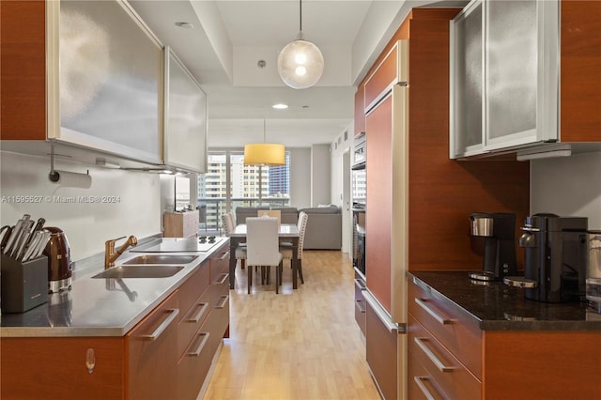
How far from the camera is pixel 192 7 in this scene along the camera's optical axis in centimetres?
218

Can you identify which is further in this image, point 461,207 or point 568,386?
point 461,207

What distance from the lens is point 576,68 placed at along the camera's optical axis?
4.37 feet

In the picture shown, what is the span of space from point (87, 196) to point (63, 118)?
105 cm

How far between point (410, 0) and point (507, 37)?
650 millimetres

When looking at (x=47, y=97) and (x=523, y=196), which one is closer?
(x=47, y=97)

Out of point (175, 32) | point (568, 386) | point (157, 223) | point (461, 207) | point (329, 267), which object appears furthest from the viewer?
point (329, 267)

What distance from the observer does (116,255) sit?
6.95 feet

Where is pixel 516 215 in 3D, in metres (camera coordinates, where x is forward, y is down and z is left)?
(2.05, 0.08, -1.14)

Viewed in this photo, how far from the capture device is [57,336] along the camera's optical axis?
1.18m

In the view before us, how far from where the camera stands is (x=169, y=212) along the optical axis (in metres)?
4.28

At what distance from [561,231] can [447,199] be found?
650mm

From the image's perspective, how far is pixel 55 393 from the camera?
118 cm

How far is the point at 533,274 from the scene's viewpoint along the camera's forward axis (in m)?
1.50

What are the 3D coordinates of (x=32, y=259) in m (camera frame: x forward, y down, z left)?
(1.35, 0.21, 0.93)

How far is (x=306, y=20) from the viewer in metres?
3.21

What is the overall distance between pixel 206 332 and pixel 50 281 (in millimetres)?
1056

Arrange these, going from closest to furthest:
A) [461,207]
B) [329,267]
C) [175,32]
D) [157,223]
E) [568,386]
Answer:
1. [568,386]
2. [461,207]
3. [175,32]
4. [157,223]
5. [329,267]

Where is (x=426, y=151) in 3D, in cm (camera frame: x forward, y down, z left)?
(204, -25, -67)

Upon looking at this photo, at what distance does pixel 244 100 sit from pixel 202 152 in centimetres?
105

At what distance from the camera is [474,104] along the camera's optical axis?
1845 mm

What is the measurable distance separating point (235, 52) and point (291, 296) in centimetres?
293

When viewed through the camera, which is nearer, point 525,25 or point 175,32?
point 525,25
